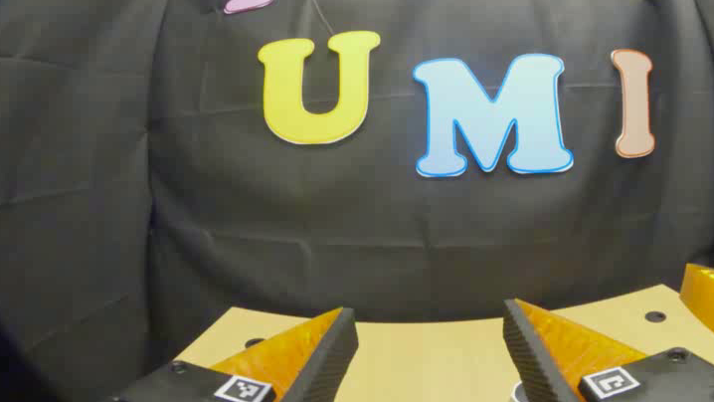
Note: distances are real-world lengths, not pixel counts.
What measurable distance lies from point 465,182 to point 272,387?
2.690ft

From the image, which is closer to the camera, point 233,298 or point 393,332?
point 393,332

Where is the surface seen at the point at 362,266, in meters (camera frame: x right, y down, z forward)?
(0.011, 0.217, 0.921)

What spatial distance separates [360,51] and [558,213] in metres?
0.784

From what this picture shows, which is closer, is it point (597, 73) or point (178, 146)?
point (597, 73)

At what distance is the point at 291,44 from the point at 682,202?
4.686ft

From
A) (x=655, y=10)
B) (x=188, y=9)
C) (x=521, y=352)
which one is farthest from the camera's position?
(x=188, y=9)

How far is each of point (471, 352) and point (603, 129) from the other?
0.757 m

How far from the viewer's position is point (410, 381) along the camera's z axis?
1.728 ft

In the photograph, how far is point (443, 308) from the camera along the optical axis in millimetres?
884

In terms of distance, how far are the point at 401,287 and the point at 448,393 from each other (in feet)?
1.469

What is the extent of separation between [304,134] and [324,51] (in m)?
0.296

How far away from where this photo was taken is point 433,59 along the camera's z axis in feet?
2.586

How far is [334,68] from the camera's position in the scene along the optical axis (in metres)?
0.864

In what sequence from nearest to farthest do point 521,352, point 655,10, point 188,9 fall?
point 521,352 < point 655,10 < point 188,9

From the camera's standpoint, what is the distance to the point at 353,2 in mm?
818

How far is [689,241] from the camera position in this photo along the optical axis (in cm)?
63.3

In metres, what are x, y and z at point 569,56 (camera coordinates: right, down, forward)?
(0.599, -0.468, 0.675)

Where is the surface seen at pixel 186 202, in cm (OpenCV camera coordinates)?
(-61.3, 2.5, 102.5)

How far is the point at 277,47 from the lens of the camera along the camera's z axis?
892 millimetres

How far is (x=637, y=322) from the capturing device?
48.6 cm

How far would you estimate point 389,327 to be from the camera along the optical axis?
744mm

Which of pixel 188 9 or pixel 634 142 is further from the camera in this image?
pixel 188 9
